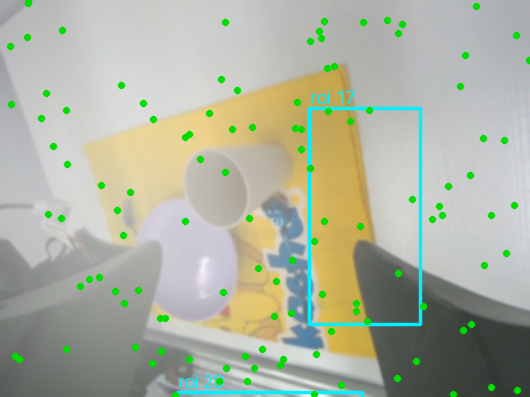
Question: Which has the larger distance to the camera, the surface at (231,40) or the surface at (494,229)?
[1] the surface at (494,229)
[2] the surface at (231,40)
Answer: 2

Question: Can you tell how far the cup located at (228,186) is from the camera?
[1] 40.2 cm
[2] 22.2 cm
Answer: 1

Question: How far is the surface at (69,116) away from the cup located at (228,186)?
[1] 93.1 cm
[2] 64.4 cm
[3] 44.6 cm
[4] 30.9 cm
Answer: 3

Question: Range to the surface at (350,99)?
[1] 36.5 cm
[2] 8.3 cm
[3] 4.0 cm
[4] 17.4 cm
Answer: 1

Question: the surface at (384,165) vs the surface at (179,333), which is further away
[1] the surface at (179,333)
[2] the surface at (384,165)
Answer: 1

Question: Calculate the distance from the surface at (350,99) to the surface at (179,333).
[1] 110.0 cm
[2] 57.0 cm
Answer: 2

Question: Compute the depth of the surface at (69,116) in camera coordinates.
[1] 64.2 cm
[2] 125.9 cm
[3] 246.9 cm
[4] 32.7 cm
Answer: 1

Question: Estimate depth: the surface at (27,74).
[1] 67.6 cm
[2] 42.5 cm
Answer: 1

